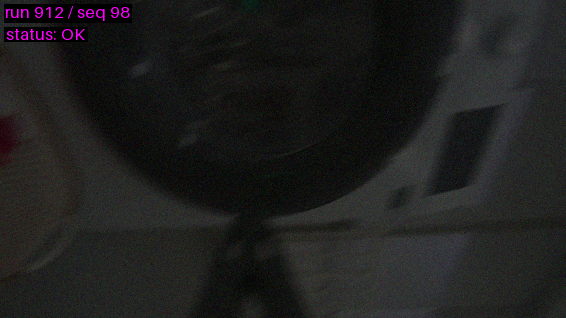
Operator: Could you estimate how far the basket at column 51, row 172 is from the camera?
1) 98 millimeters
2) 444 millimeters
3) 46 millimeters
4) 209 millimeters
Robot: 2
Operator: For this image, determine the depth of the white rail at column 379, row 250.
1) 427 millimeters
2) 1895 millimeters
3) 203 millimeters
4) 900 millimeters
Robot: 2
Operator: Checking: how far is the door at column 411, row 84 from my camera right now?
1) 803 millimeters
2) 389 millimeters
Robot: 2
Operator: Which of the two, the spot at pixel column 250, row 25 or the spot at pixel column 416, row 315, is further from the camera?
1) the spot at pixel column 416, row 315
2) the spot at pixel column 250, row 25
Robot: 1
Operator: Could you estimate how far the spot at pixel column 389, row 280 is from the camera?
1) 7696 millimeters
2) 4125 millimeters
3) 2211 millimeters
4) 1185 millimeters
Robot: 3
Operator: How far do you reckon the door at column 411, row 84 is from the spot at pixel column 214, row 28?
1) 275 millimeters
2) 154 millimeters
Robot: 1
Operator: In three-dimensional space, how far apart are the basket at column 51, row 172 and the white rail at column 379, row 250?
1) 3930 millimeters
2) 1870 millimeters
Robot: 2
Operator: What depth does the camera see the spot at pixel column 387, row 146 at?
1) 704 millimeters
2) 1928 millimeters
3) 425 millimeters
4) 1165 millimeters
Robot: 3
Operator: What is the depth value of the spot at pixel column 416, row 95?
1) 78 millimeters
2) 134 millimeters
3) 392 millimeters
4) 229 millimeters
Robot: 3
